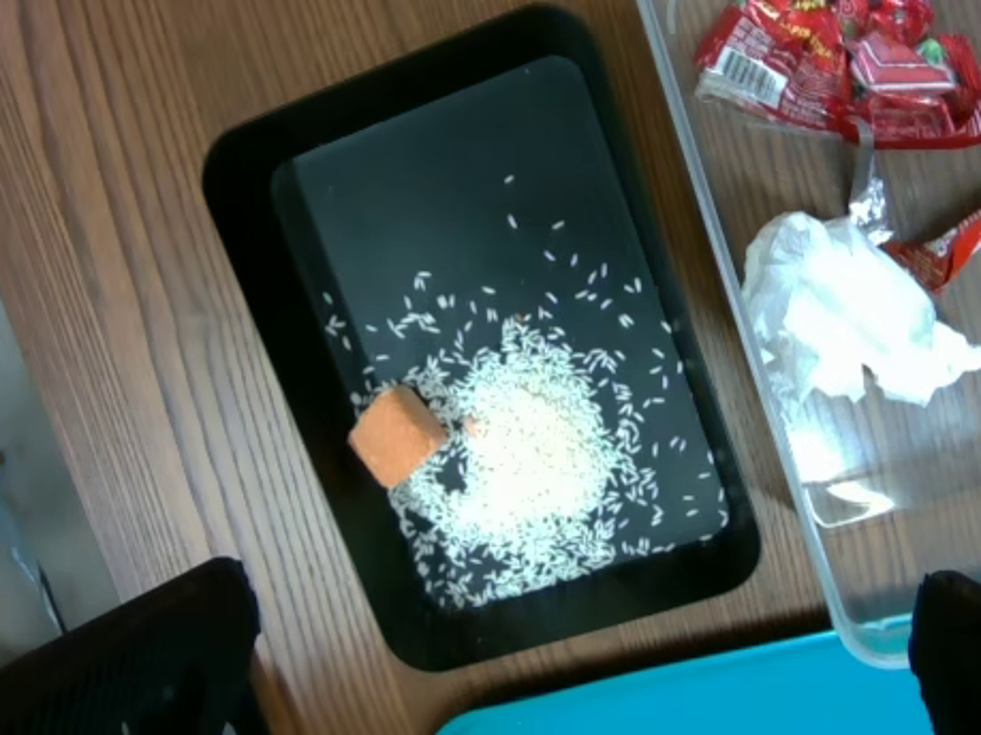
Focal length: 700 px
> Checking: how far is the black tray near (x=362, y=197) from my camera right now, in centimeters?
About 33.9 centimeters from the camera.
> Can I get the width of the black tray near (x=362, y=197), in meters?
Best guess: 0.191 meters.
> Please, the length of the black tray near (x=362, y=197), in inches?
Somewhere around 10.9 inches.
